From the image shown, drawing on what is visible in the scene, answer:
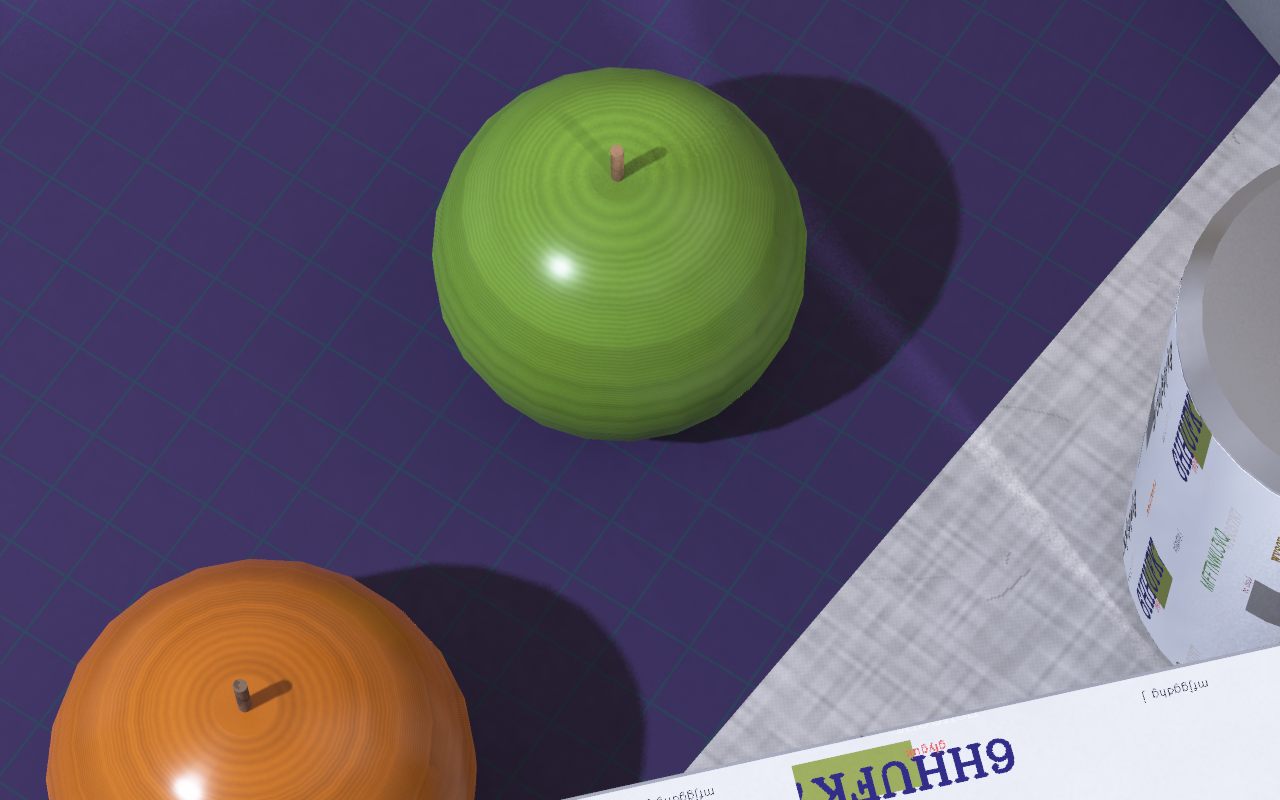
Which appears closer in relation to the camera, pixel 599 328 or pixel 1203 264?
pixel 1203 264

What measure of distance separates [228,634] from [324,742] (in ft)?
0.088

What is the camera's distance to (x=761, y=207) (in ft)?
2.742

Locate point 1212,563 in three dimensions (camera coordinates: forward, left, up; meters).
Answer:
(0.800, -0.103, -0.029)

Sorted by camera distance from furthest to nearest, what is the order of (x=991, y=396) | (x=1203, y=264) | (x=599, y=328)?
(x=991, y=396) → (x=599, y=328) → (x=1203, y=264)

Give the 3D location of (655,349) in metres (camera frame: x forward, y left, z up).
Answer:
(0.828, -0.003, 0.009)

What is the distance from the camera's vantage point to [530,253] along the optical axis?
827mm

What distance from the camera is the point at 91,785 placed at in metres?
0.786

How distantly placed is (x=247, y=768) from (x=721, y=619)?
123 mm

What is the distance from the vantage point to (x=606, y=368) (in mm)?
830

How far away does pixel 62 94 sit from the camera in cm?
91.1

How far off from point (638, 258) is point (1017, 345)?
0.326 ft

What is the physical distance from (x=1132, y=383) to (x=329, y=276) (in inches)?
6.39

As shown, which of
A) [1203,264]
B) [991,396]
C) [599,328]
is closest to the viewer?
[1203,264]

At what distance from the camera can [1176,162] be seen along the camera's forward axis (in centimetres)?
90.2

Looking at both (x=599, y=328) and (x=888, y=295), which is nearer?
(x=599, y=328)

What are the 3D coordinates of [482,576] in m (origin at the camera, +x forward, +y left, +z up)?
(0.867, 0.031, -0.034)

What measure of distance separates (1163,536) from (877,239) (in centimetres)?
10.9

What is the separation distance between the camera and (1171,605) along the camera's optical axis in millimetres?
833

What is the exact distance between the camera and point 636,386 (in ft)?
2.731

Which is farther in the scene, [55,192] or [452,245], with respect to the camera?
[55,192]

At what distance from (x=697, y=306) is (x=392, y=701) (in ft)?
0.321

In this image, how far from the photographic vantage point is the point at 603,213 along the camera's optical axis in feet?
2.706
